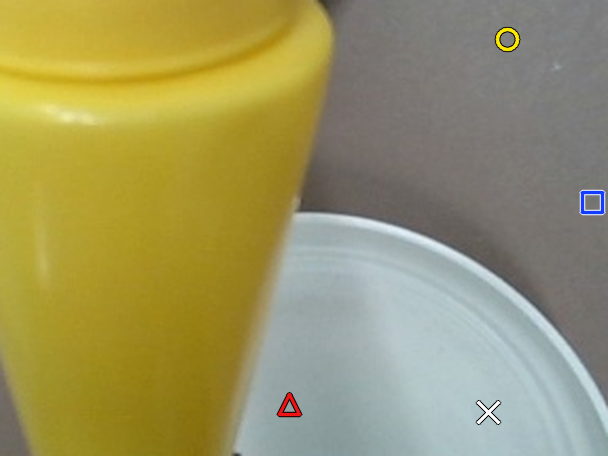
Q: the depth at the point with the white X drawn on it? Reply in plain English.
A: It's about 289 mm away.
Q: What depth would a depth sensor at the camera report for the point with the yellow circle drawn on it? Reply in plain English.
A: The point with the yellow circle drawn on it sits about 285 mm away.
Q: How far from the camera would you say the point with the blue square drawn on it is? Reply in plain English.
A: It's 286 mm away.
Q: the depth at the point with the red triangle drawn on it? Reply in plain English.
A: Estimated at 305 mm.
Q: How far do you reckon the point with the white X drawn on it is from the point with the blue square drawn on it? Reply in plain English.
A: 79 mm
